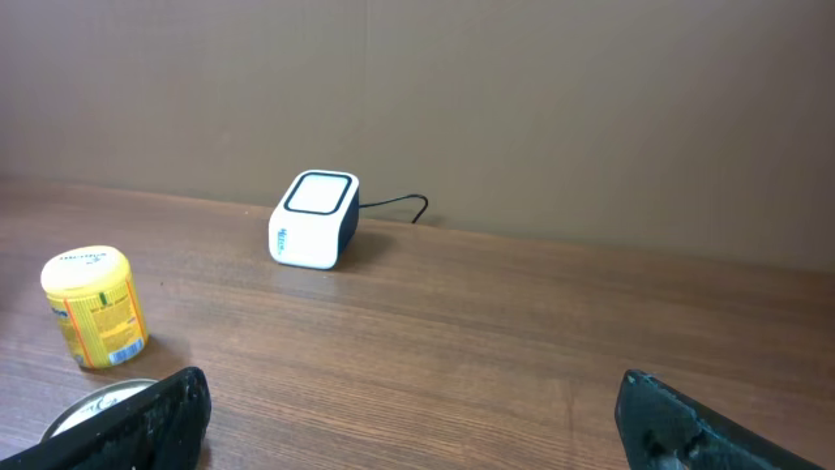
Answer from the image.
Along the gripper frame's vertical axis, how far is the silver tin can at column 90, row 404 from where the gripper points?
It's 15.0cm down.

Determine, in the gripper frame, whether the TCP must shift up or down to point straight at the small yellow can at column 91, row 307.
The gripper should go down.

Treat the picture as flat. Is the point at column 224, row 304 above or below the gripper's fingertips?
The point at column 224, row 304 appears above the gripper's fingertips in the picture.

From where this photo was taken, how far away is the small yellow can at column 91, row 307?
Close to 32.9cm.

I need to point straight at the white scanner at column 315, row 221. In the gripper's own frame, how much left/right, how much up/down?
It's 12.0cm to the left and 12.6cm down in the gripper's frame.

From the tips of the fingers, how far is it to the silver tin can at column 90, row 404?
It measures 29.6cm.

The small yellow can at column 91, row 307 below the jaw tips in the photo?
No.

